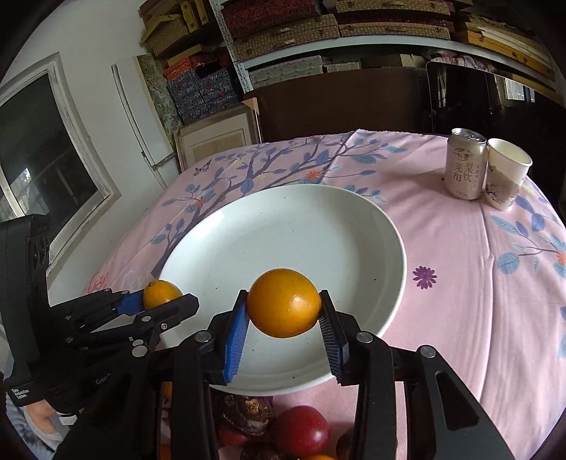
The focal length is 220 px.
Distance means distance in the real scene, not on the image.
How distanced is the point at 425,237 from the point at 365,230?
0.240 feet

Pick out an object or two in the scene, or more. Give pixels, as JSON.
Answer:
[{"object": "red fruit", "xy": [300, 430]}, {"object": "drink can", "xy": [465, 163]}]

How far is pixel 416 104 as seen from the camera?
2.285 ft

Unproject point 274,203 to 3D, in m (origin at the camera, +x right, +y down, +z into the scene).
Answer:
(-0.014, -0.052, 0.296)

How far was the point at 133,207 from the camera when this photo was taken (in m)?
1.103

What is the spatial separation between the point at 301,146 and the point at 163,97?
133.3cm

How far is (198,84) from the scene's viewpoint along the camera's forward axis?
1.039m

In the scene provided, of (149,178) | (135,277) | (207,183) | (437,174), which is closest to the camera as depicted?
(437,174)

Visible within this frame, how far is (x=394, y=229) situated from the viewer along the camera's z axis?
18.4cm

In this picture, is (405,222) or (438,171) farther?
(438,171)

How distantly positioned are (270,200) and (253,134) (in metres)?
0.916

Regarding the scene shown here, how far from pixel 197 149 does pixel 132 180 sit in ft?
1.509

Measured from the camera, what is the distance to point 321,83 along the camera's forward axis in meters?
0.814

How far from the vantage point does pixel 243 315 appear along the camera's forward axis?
10.2 centimetres

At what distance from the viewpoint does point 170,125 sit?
1213 millimetres

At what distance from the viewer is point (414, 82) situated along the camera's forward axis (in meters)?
0.636

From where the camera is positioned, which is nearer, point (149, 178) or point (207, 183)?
point (207, 183)

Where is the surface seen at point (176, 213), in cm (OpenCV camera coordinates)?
(-22.1, -5.7, 40.6)
